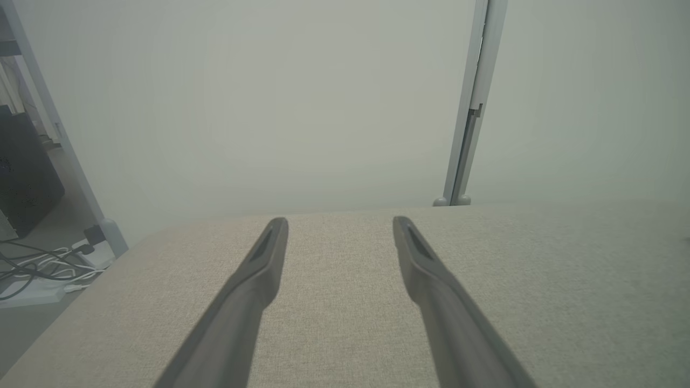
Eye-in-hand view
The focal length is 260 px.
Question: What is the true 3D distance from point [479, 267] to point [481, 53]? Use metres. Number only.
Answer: 0.57

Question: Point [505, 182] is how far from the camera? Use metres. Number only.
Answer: 0.79

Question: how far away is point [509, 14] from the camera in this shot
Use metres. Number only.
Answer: 0.60

